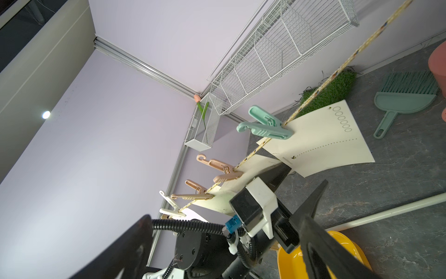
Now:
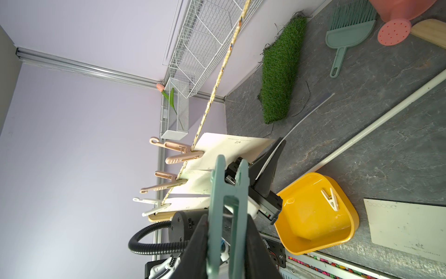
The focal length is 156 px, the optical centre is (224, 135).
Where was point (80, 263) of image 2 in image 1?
[78, 240]
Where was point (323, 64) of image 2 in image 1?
[367, 122]
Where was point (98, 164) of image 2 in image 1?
[124, 151]
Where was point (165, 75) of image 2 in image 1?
[205, 89]
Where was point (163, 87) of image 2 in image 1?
[199, 99]
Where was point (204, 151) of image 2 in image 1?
[243, 173]
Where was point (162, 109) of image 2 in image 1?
[193, 118]
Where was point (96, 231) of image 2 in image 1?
[101, 214]
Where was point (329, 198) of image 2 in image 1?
hidden
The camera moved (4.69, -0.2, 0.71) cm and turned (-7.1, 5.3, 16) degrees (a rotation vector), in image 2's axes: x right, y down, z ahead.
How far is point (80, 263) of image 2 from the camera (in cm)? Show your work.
In image 1: (78, 240)
Lens distortion: small, but non-square pixels can throw off triangulation
Estimated depth ≈ 59.2 cm
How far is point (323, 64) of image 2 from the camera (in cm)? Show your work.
In image 1: (367, 122)
Lens distortion: small, but non-square pixels can throw off triangulation
Estimated depth ≈ 49.8 cm
